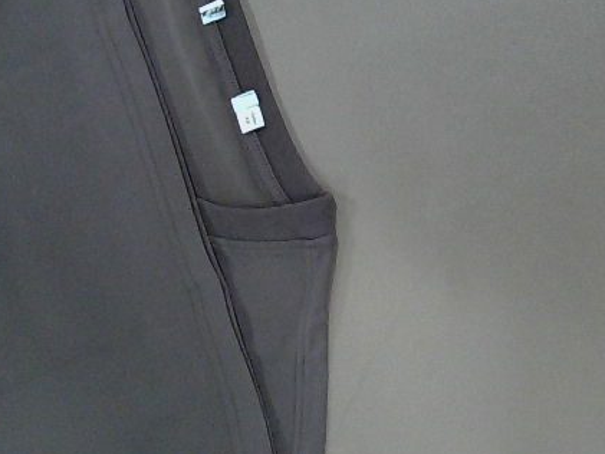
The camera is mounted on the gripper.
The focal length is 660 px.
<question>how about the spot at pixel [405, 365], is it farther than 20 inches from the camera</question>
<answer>no</answer>
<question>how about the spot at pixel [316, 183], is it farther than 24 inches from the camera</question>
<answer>no</answer>
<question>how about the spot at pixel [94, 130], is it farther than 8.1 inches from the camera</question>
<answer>yes</answer>
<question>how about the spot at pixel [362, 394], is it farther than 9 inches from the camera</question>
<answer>yes</answer>
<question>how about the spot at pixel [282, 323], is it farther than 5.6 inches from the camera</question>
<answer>yes</answer>
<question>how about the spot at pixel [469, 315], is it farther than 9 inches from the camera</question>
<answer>yes</answer>
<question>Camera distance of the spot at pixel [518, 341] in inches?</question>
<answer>roughly 11.4 inches</answer>
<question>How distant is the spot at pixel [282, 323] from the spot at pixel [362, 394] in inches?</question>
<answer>roughly 2.0 inches</answer>
